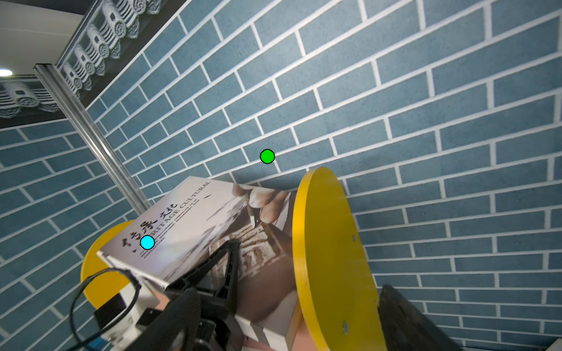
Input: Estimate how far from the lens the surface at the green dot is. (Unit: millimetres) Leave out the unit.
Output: 433
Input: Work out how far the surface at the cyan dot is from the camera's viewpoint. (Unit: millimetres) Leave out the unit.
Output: 254
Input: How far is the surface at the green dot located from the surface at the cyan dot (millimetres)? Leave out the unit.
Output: 259
